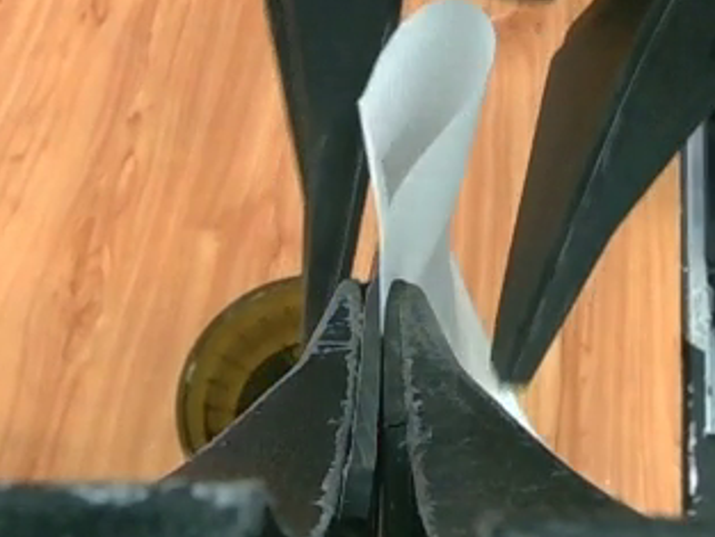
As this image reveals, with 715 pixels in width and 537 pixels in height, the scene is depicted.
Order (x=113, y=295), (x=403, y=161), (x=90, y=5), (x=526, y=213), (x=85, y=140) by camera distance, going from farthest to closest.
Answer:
(x=90, y=5)
(x=85, y=140)
(x=113, y=295)
(x=526, y=213)
(x=403, y=161)

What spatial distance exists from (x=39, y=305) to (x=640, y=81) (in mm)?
540

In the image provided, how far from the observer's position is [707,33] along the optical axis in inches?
5.66

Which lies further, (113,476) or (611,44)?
(113,476)

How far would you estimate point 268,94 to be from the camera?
0.683 m

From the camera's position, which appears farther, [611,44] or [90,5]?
[90,5]

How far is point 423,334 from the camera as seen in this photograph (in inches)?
4.72

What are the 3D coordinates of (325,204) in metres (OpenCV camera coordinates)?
(-0.005, -0.011, 0.166)

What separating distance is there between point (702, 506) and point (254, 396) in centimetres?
25.7

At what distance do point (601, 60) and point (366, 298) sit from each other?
6.0cm

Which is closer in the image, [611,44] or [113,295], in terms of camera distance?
[611,44]

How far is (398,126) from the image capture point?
0.148 meters

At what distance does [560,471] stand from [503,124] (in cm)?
58.7

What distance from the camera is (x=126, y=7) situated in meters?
0.731

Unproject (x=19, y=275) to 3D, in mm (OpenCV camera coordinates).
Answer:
(-216, 3, 642)

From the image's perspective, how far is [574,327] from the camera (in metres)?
0.587

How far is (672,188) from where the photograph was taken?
0.620 metres

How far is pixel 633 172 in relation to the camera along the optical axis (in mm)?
160

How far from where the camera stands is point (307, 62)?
152 mm

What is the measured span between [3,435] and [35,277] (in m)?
0.102

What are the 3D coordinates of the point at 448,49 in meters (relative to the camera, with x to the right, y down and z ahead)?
(0.014, -0.034, 0.151)

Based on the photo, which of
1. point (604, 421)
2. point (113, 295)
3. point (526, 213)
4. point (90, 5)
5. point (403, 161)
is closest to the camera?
point (403, 161)

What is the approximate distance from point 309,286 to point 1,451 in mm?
470
